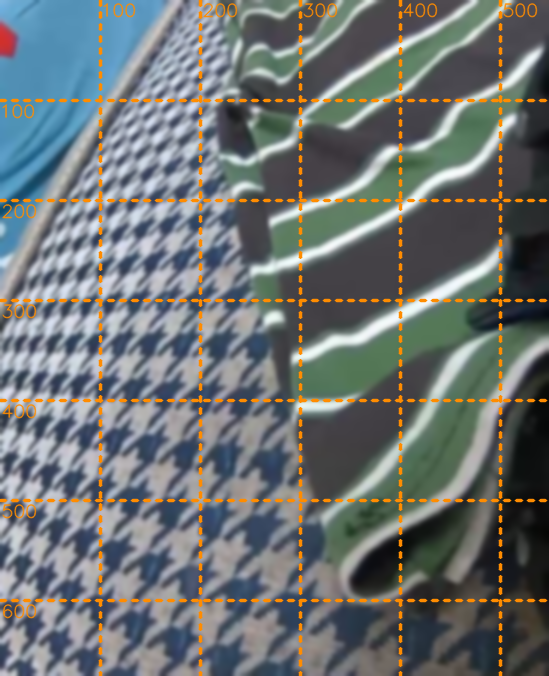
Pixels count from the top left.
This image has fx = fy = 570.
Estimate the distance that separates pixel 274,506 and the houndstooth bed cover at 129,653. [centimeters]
8.7 cm
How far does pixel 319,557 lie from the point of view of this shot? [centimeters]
17.2 cm
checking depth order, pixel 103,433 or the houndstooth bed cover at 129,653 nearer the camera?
the houndstooth bed cover at 129,653
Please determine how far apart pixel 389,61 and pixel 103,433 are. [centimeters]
23.3 cm
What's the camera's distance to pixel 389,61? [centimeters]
26.0 cm
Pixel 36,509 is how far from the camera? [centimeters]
26.0 cm
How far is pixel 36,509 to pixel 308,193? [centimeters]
20.4 cm
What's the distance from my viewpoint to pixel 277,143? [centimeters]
27.2 cm
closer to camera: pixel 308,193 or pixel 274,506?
pixel 274,506
